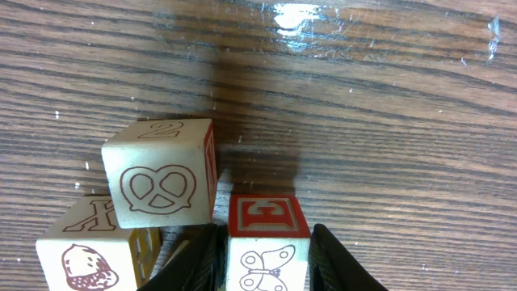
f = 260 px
A lid slides in horizontally and hides the butterfly cube at (x=268, y=246) only after hiding the white block at (x=174, y=209). From which side of the image does it enter: right or left? left
Which of the image's two halves, left or right, should you print if you want the pretzel cube at (x=159, y=184) in the print? left
If this photo were rotated 90 degrees counterclockwise, would the acorn cube at (x=87, y=260) be below or above the butterfly cube at (x=268, y=246)? below
To make the acorn cube at (x=87, y=260) bump the white block at (x=174, y=209) by a sideways shove, should the shove go leftward or rightward, as the camera sees it? rightward
